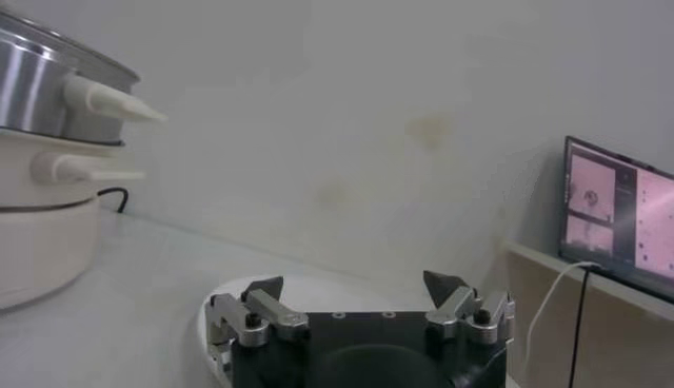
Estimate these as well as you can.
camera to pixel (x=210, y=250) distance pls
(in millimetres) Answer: about 576 millimetres
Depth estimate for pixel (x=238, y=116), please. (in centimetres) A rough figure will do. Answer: about 65 centimetres
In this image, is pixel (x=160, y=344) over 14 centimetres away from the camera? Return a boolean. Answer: true
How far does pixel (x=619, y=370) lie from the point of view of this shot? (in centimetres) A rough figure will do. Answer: about 47 centimetres
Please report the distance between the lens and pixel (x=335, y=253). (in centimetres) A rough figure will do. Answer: about 71 centimetres
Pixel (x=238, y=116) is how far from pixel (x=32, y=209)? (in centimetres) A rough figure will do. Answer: about 43 centimetres
